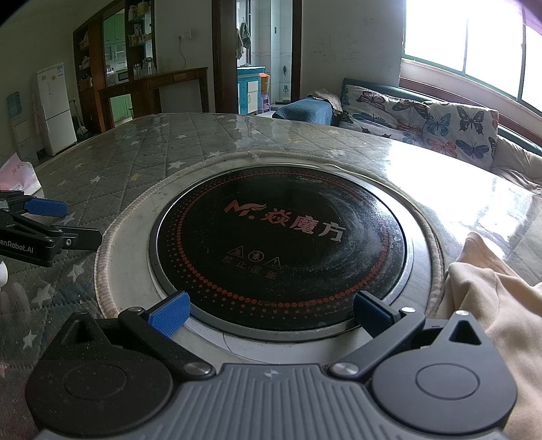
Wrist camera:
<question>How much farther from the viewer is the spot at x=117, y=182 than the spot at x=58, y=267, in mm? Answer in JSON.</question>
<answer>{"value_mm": 115}</answer>
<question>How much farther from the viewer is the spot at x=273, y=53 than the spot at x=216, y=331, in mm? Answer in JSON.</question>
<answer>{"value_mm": 3215}</answer>
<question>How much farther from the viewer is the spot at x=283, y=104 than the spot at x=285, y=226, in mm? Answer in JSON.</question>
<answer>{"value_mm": 3631}</answer>
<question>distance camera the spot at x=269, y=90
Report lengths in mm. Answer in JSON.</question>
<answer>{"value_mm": 3516}</answer>
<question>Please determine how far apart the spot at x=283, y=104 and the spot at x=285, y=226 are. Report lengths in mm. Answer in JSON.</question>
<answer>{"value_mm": 4262}</answer>
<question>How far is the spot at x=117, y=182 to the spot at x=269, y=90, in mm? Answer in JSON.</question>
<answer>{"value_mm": 3936}</answer>
